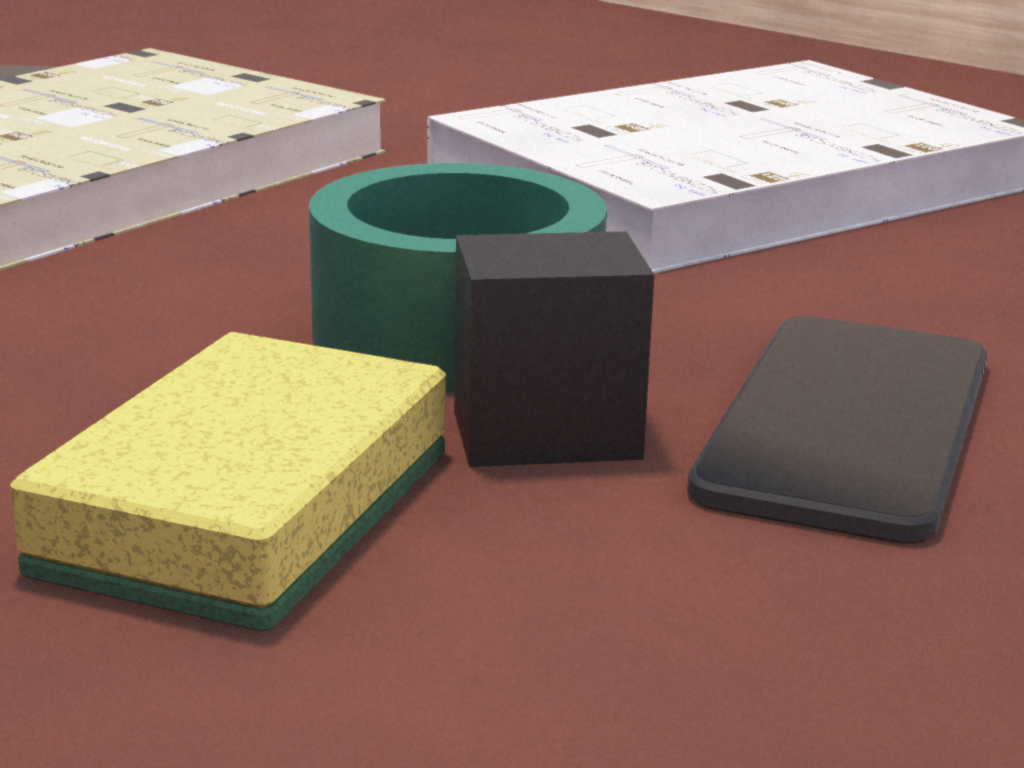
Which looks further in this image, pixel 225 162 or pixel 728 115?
pixel 728 115

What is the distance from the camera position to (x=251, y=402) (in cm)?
48.1

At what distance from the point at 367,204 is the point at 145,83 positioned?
0.880ft

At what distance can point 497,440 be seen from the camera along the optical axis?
50.7 cm

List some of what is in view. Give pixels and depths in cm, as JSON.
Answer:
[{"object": "phone", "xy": [845, 430], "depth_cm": 52.0}, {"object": "book", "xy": [748, 155], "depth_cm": 73.2}]

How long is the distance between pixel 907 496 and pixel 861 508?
16 mm

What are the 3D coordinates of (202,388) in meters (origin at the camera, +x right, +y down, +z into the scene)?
(-0.088, 0.001, 0.489)

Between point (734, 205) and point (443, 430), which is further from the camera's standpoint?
point (734, 205)

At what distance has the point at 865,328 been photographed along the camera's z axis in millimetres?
599

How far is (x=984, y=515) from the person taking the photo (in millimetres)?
488

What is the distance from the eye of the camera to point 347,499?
0.453 m

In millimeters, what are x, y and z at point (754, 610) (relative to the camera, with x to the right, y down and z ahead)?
(62, 58, 437)

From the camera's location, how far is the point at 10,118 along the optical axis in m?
0.765

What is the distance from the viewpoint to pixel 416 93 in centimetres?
93.2

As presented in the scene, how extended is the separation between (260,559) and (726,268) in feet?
1.033

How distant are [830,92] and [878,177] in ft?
0.406

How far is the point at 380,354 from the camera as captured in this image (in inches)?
22.13

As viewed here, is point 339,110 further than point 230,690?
Yes
